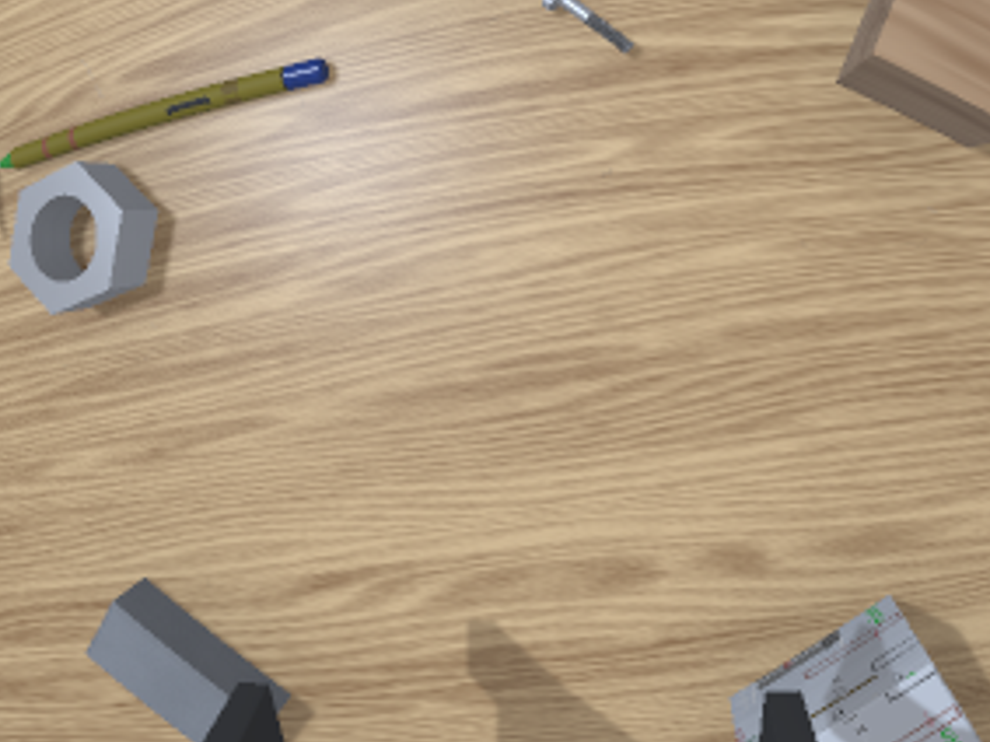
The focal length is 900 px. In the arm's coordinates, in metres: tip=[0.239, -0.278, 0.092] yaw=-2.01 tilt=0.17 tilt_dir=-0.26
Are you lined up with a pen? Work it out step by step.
Pen: at (169, 110)
Where the gripper would land: (551, 578)
Error right in the picture ≈ -0.105 m
Error up in the picture ≈ 0.139 m
Picture right, in the arm's axes = (cos(yaw), sin(yaw)) = (cos(-2.01), sin(-2.01)) = (-0.425, -0.905)
Picture up, in the arm's axes = (-sin(yaw), cos(yaw)) = (0.905, -0.425)
Move = error right × picture right + error up × picture up = -0.105 × (-0.425, -0.905) + 0.139 × (0.905, -0.425) = (0.170, 0.036) m
New position = tip + move = (0.239, -0.278) + (0.170, 0.036) = (0.409, -0.242) m
Length of the move = √(0.170² + 0.036²) = 0.174 m
Lined up (within 0.02 m)? 0.174 ≥ 0.02, so no
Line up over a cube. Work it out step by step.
Cube: at (960, 33)
Where the gripper would land: (551, 578)
Error right in the picture ≈ 0.098 m
Error up in the picture ≈ 0.144 m
Picture right, in the arm's axes = (cos(yaw), sin(yaw)) = (cos(-2.01), sin(-2.01)) = (-0.425, -0.905)
Picture up, in the arm's axes = (-sin(yaw), cos(yaw)) = (0.905, -0.425)
Move = error right × picture right + error up × picture up = 0.098 × (-0.425, -0.905) + 0.144 × (0.905, -0.425) = (0.089, -0.150) m
New position = tip + move = (0.239, -0.278) + (0.089, -0.150) = (0.328, -0.428) m
Length of the move = √(0.089² + (-0.150)²) = 0.174 m
Lined up to begin with (within 0.02 m)? 0.174 ≥ 0.02, so no
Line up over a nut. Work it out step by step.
Nut: at (50, 236)
Where the gripper would land: (551, 578)
Error right in the picture ≈ -0.148 m
Error up in the picture ≈ 0.107 m
Picture right, in the arm's axes = (cos(yaw), sin(yaw)) = (cos(-2.01), sin(-2.01)) = (-0.425, -0.905)
Picture up, in the arm's axes = (-sin(yaw), cos(yaw)) = (0.905, -0.425)
Move = error right × picture right + error up × picture up = -0.148 × (-0.425, -0.905) + 0.107 × (0.905, -0.425) = (0.160, 0.088) m
New position = tip + move = (0.239, -0.278) + (0.160, 0.088) = (0.399, -0.190) m
Length of the move = √(0.160² + 0.088²) = 0.183 m
Lined up to begin with (within 0.02 m)? 0.183 ≥ 0.02, so no
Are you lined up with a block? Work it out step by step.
Block: at (173, 659)
Where the gripper would land: (551, 578)
Error right in the picture ≈ -0.114 m
Error up in the picture ≈ -0.020 m
Picture right, in the arm's axes = (cos(yaw), sin(yaw)) = (cos(-2.01), sin(-2.01)) = (-0.425, -0.905)
Picture up, in the arm's axes = (-sin(yaw), cos(yaw)) = (0.905, -0.425)
Move = error right × picture right + error up × picture up = -0.114 × (-0.425, -0.905) + (-0.020) × (0.905, -0.425) = (0.030, 0.112) m
New position = tip + move = (0.239, -0.278) + (0.030, 0.112) = (0.269, -0.166) m
Length of the move = √(0.030² + 0.112²) = 0.116 m
Lined up (within 0.02 m)? 0.116 ≥ 0.02, so no
